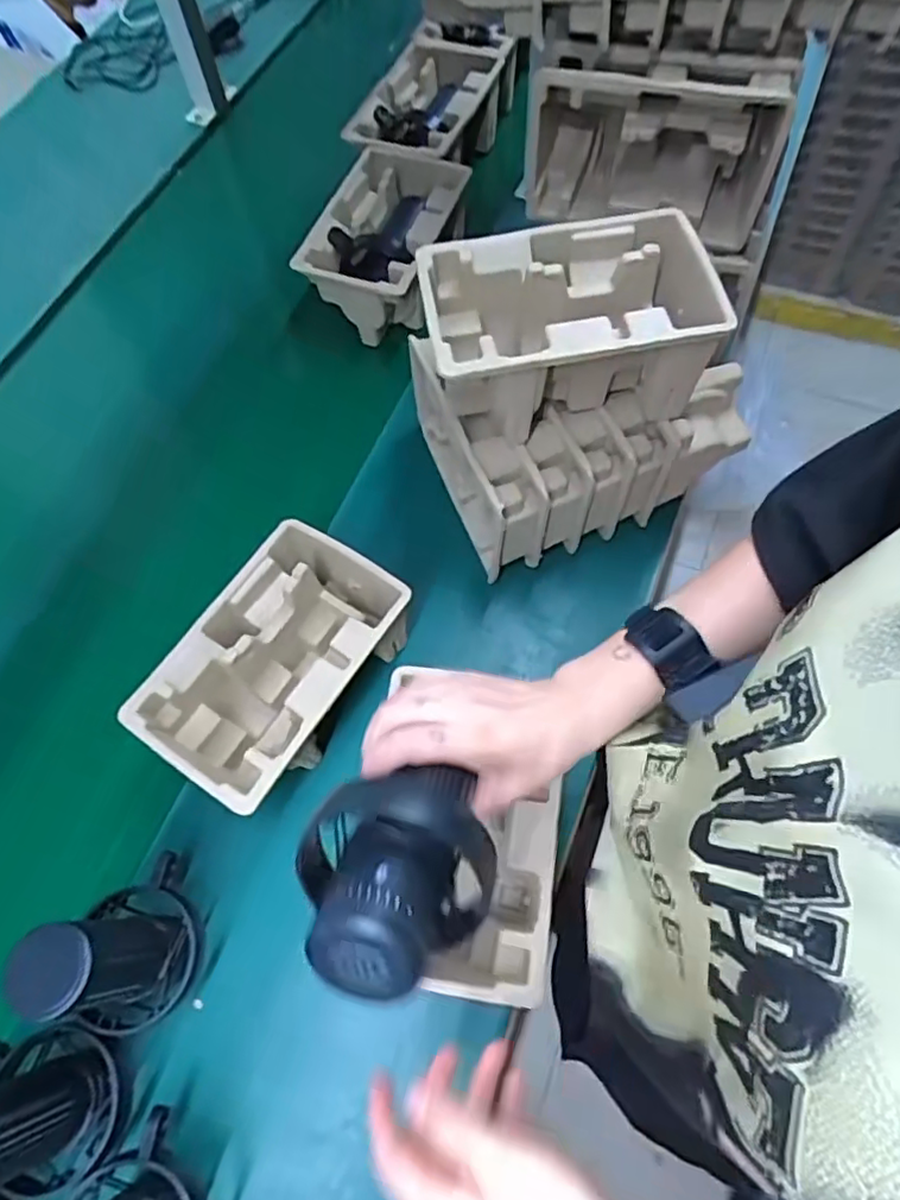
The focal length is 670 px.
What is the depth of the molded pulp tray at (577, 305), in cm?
53.6
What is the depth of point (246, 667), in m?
0.543
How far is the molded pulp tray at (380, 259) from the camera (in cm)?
79.9
